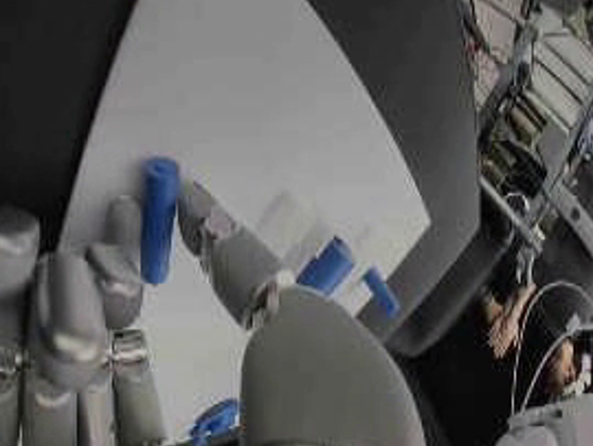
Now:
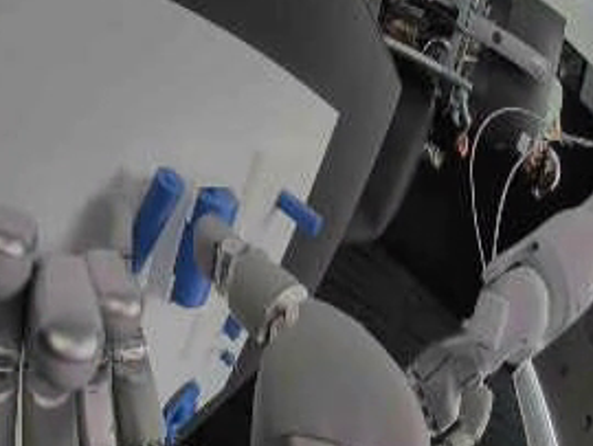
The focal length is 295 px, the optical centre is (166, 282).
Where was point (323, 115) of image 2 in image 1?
[418, 212]
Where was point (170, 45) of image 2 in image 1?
[352, 109]
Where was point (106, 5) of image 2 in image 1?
[329, 58]
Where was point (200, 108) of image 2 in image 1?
[350, 167]
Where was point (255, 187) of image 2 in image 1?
[358, 254]
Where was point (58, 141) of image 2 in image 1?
[265, 135]
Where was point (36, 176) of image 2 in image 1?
[241, 152]
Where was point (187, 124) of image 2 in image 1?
[339, 174]
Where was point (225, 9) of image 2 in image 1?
[388, 101]
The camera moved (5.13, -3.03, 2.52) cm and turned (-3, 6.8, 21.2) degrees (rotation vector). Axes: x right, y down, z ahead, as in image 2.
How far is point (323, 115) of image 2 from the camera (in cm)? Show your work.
Match in image 1: (418, 212)
Lens distortion: too large to triangulate
Depth by eye: about 25.2 cm
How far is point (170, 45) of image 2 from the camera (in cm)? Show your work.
Match in image 1: (352, 109)
Lens distortion: too large to triangulate
Depth by eye: about 11.9 cm
